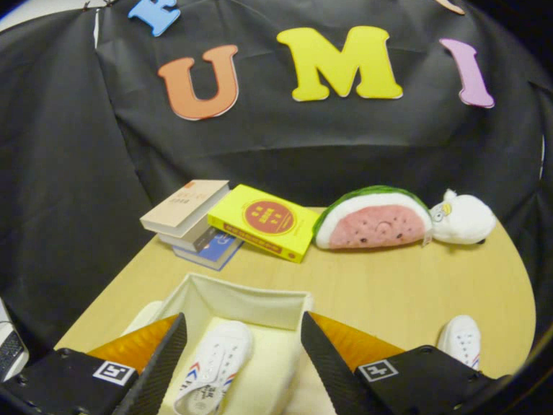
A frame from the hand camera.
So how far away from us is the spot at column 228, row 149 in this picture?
0.800 m
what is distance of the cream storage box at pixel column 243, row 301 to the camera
0.309 m
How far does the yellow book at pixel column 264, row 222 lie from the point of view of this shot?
0.560 m
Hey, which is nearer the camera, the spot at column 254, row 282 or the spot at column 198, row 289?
The spot at column 198, row 289
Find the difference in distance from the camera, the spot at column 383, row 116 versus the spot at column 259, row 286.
0.153 m
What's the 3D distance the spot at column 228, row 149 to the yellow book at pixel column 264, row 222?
0.396 m
